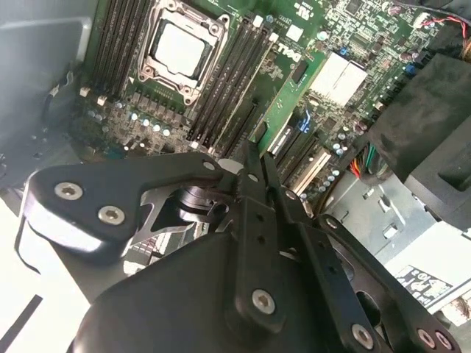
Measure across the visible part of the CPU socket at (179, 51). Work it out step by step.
Physical size ≈ 7.7 cm
Endpoints: (144, 41), (216, 62)
Size in the image = sqrt((216 - 144)^2 + (62 - 41)^2) = 75 px
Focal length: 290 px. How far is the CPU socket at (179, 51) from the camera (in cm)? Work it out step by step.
Distance from the camera = focal length * physical size / size in the image = 290 * 7.7 / 75 = 29.8 cm
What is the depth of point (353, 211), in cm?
31.8
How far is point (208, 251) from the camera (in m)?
0.082
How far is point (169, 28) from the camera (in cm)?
28.8
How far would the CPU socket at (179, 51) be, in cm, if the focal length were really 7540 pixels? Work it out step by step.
Distance from the camera = focal length * physical size / size in the image = 7540 * 7.7 / 75 = 774.1 cm
